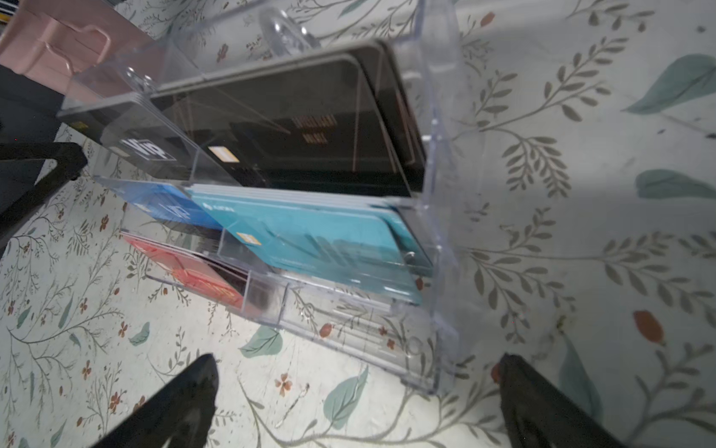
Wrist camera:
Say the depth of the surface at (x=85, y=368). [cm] 26.0
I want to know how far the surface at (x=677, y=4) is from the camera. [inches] 4.5
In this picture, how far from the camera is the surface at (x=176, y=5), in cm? 36.0
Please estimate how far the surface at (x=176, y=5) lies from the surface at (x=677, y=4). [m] 0.480
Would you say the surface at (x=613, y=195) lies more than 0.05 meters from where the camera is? Yes
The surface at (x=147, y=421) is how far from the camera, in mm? 69
